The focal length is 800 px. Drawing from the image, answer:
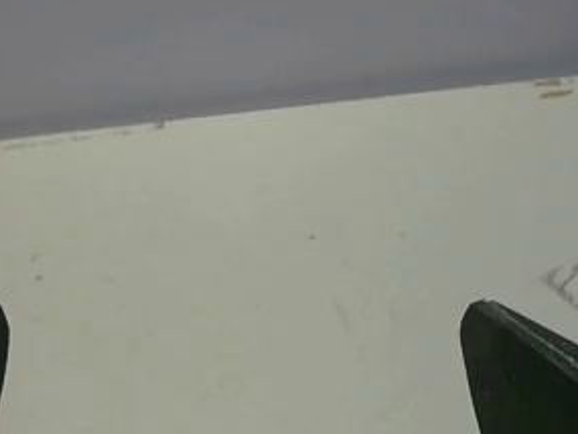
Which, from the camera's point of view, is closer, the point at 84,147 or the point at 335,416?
the point at 335,416

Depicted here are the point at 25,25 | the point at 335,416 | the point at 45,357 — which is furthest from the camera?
the point at 25,25

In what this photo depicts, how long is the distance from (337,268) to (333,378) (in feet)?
0.347

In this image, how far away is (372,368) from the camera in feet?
1.966

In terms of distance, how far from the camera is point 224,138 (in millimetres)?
807

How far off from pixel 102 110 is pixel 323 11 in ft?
0.869

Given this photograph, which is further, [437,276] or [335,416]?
[437,276]

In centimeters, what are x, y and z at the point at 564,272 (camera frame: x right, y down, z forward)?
(21.5, 4.3, 64.0)

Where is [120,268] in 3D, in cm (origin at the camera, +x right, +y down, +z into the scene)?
(-15.0, 4.5, 70.1)

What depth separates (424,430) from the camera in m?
0.560

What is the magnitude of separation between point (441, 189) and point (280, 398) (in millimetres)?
246

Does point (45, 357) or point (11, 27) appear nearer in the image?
point (45, 357)

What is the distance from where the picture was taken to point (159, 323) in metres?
0.653

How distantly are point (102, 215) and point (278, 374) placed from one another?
25.2 cm

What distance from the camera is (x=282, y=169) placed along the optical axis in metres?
0.764

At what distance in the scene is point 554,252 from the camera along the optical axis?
0.654 meters

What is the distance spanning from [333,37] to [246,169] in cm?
15.9

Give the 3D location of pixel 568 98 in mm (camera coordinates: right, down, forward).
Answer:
(269, -115, 784)

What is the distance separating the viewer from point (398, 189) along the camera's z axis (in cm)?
72.4

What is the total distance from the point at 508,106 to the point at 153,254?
0.370m

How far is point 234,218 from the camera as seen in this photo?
0.727m

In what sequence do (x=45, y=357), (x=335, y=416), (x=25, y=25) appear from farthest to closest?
(x=25, y=25) > (x=45, y=357) > (x=335, y=416)

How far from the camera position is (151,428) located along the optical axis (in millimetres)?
586
